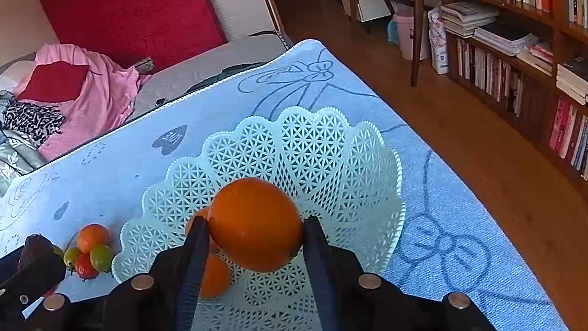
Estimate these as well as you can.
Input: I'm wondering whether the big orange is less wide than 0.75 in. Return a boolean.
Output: false
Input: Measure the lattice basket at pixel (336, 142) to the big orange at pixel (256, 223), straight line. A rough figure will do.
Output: roughly 6 in
